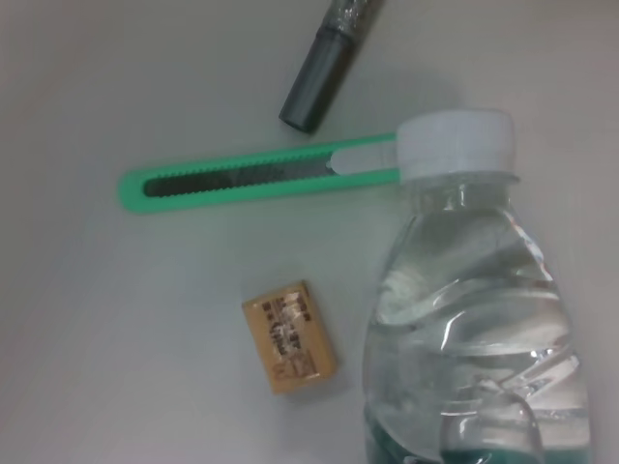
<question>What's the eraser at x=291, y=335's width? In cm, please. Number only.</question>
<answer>2.3</answer>
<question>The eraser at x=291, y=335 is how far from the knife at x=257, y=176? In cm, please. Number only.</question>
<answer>5.5</answer>
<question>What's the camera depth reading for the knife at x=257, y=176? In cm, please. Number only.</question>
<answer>19.9</answer>
